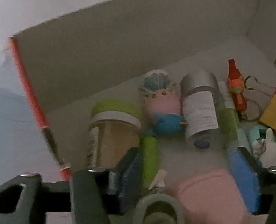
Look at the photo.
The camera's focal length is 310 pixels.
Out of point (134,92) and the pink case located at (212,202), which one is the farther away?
I think point (134,92).
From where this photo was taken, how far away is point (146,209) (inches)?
About 8.5 inches from the camera.
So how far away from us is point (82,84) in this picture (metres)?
0.286 metres from the camera.
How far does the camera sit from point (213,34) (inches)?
Maybe 13.1 inches.
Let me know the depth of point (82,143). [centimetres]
The camera is 27.9 centimetres from point (82,143).
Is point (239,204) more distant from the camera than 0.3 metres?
nope
